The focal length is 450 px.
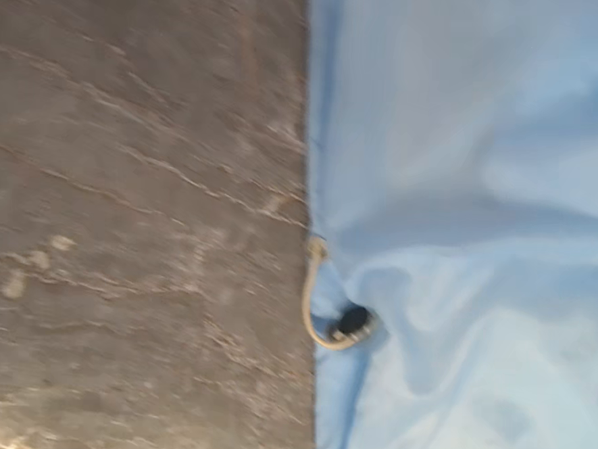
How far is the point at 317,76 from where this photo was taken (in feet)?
0.655

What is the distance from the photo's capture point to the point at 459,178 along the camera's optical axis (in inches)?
7.63

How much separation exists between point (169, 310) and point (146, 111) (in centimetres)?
7.3

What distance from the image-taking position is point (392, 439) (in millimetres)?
198

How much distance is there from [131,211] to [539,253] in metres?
0.177

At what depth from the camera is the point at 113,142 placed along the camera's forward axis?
7.52 inches

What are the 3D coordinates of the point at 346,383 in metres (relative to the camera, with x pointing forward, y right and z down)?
(0.207, 0.023, 0.070)

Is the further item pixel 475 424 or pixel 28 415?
pixel 475 424

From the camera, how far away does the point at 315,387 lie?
0.210 metres

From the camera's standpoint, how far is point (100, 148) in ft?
0.625

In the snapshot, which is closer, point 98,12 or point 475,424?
point 98,12

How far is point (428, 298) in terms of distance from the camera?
18.8 centimetres

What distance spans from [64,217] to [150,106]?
1.99 inches

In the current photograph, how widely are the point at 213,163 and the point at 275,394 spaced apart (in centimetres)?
9.8

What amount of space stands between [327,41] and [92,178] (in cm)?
10.5

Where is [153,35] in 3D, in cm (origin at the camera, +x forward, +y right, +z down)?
(19.3, -5.2, -6.5)

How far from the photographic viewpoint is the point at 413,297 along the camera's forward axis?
0.190m

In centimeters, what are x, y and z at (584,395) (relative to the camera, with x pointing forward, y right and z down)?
(22.9, 16.2, 9.1)

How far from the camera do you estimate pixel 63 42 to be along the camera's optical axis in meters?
0.187

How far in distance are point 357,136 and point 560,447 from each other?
0.197 m
